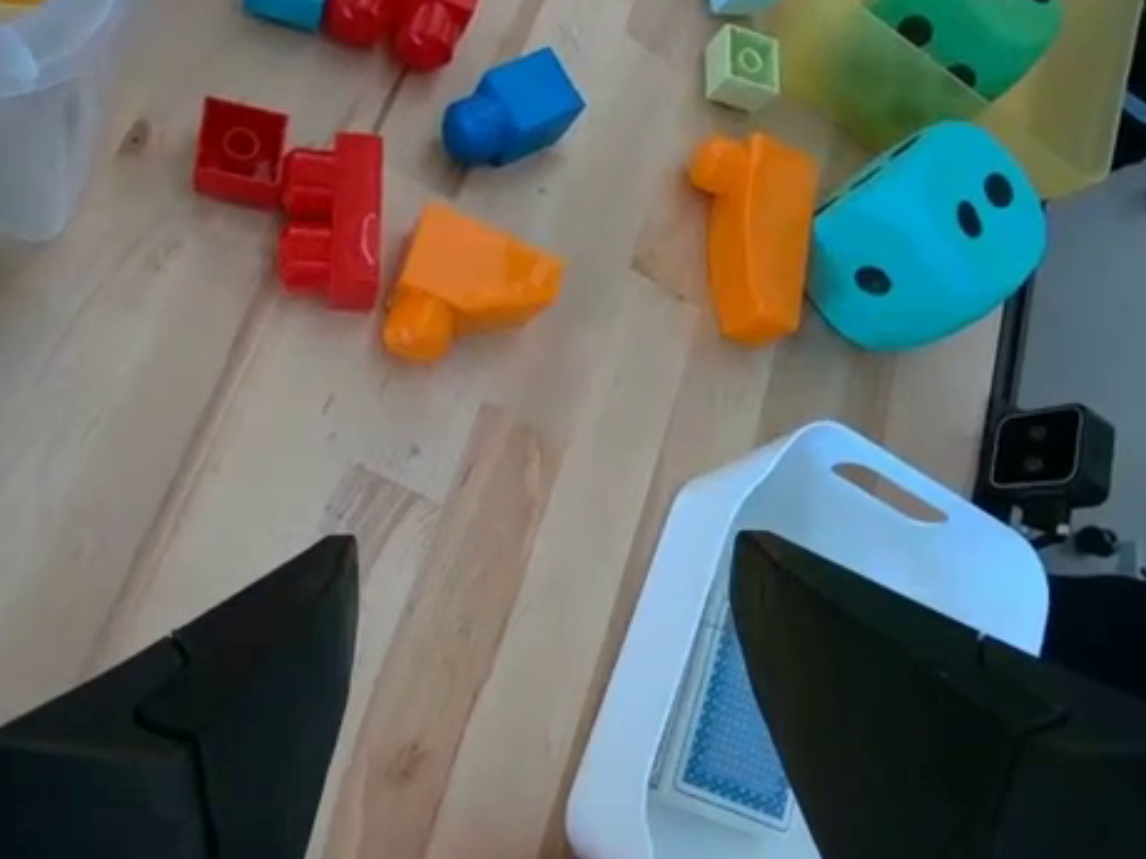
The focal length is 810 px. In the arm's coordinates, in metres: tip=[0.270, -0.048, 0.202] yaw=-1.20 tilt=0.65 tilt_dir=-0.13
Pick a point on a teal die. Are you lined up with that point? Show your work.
Teal die: at (932, 220)
Going straight down, the gripper lands at: (314, 583)
Gap right in the picture ≈ 0.251 m
Gap up in the picture ≈ 0.155 m
Picture right, in the arm's axes = (cos(yaw), sin(yaw)) = (cos(-1.20), sin(-1.20)) = (0.362, -0.932)
Picture up, in the arm's axes = (-sin(yaw), cos(yaw)) = (0.932, 0.362)
Move = gap right · picture right + gap up · picture up = 0.251 · (0.362, -0.932) + 0.155 · (0.932, 0.362) = (0.235, -0.178) m
Goal = tip + move = (0.270, -0.048) + (0.235, -0.178) = (0.505, -0.226) m
Length of the move = √(0.235² + (-0.178)²) = 0.295 m
Lined up (within 0.02 m)? 0.295 ≥ 0.02, so no
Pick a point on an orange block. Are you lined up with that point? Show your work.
Orange block: at (479, 280)
Going straight down, the gripper lands at: (314, 583)
Gap right in the picture ≈ 0.056 m
Gap up in the picture ≈ 0.119 m
Picture right, in the arm's axes = (cos(yaw), sin(yaw)) = (cos(-1.20), sin(-1.20)) = (0.362, -0.932)
Picture up, in the arm's axes = (-sin(yaw), cos(yaw)) = (0.932, 0.362)
Move = gap right · picture right + gap up · picture up = 0.056 · (0.362, -0.932) + 0.119 · (0.932, 0.362) = (0.131, -0.009) m
Goal = tip + move = (0.270, -0.048) + (0.131, -0.009) = (0.401, -0.057) m
Length of the move = √(0.131² + (-0.009)²) = 0.131 m
Lined up (within 0.02 m)? 0.131 ≥ 0.02, so no
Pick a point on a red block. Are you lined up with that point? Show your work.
Red block: at (330, 242)
Going straight down, the gripper lands at: (314, 583)
Gap right in the picture ≈ -0.003 m
Gap up in the picture ≈ 0.128 m
Picture right, in the arm's axes = (cos(yaw), sin(yaw)) = (cos(-1.20), sin(-1.20)) = (0.362, -0.932)
Picture up, in the arm's axes = (-sin(yaw), cos(yaw)) = (0.932, 0.362)
Move = gap right · picture right + gap up · picture up = -0.003 · (0.362, -0.932) + 0.128 · (0.932, 0.362) = (0.118, 0.049) m
Goal = tip + move = (0.270, -0.048) + (0.118, 0.049) = (0.388, 0.001) m
Length of the move = √(0.118² + 0.049²) = 0.128 m
Lined up (within 0.02 m)? 0.128 ≥ 0.02, so no
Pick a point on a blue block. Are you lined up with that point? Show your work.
Blue block: at (524, 105)
Going straight down, the gripper lands at: (314, 583)
Gap right in the picture ≈ 0.077 m
Gap up in the picture ≈ 0.202 m
Picture right, in the arm's axes = (cos(yaw), sin(yaw)) = (cos(-1.20), sin(-1.20)) = (0.362, -0.932)
Picture up, in the arm's axes = (-sin(yaw), cos(yaw)) = (0.932, 0.362)
Move = gap right · picture right + gap up · picture up = 0.077 · (0.362, -0.932) + 0.202 · (0.932, 0.362) = (0.216, 0.001) m
Goal = tip + move = (0.270, -0.048) + (0.216, 0.001) = (0.486, -0.047) m
Length of the move = √(0.216² + 0.001²) = 0.216 m
Lined up (within 0.02 m)? 0.216 ≥ 0.02, so no
